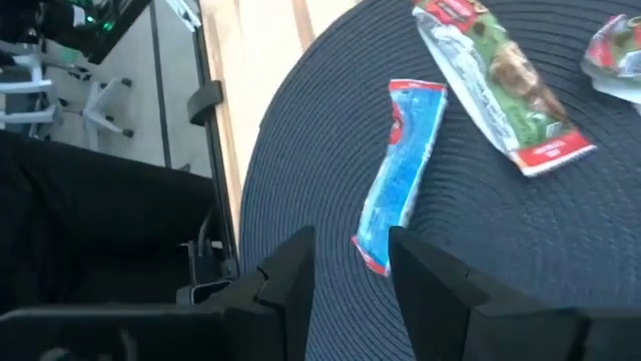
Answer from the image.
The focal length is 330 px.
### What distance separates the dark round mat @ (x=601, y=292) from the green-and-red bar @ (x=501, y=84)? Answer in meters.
0.114 m.

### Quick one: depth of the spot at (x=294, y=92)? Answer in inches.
11.2 in.

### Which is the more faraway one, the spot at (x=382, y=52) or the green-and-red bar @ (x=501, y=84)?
The spot at (x=382, y=52).

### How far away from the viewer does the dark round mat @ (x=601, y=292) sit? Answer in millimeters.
158 mm.

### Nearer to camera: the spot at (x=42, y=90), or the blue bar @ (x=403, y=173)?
The blue bar @ (x=403, y=173).

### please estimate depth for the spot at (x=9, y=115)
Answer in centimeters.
179.8 cm.

